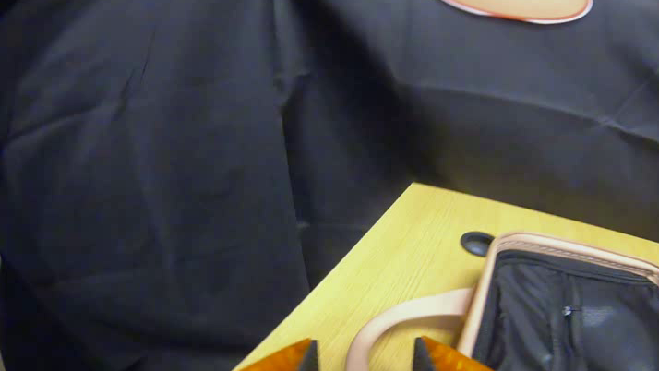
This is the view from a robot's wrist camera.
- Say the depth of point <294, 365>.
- 10 centimeters
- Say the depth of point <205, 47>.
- 36 centimeters
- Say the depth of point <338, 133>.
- 46 centimeters
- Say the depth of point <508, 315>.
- 15 centimeters
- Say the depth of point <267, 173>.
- 44 centimeters
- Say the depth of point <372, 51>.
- 39 centimeters
